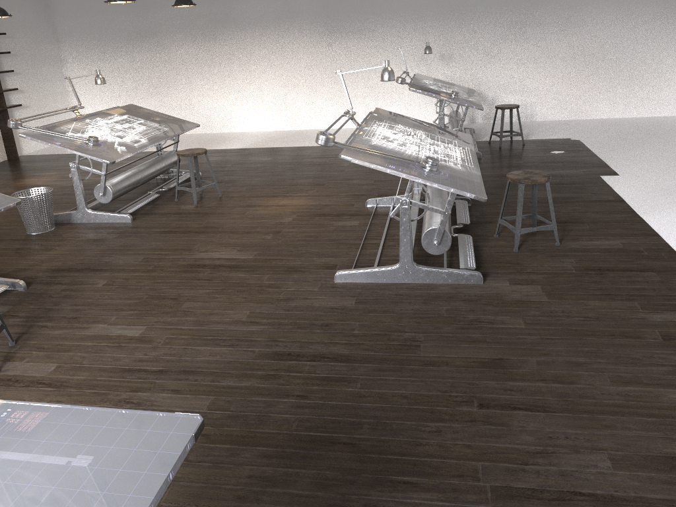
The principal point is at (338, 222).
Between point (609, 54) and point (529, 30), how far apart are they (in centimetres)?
127

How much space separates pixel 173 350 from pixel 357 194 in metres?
3.15

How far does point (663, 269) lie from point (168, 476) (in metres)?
3.60

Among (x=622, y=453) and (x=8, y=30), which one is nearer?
(x=622, y=453)

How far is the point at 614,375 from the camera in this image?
2.75 meters

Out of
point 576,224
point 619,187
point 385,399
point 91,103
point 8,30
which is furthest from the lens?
point 91,103

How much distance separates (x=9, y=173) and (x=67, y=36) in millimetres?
3443

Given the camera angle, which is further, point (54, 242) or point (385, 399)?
point (54, 242)

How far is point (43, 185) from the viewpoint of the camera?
7.35 m

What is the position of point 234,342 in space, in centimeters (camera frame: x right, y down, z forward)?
(-58, 67, 327)

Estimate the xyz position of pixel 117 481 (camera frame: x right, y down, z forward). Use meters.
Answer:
(-0.46, 0.54, 1.21)

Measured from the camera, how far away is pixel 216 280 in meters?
4.12

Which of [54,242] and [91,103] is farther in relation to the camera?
[91,103]

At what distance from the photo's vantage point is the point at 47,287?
4196 millimetres

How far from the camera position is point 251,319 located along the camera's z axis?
3519 millimetres

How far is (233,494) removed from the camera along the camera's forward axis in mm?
2191

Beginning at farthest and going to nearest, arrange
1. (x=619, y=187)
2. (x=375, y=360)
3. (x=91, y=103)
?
(x=91, y=103) → (x=619, y=187) → (x=375, y=360)

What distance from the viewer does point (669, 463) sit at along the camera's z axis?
2.20 meters

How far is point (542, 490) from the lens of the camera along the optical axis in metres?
2.11

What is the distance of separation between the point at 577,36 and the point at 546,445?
815cm

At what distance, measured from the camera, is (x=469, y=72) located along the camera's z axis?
9.43 meters

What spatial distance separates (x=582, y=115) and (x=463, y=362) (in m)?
7.59

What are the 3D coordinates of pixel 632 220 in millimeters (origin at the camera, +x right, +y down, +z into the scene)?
(2382, -17, 4736)
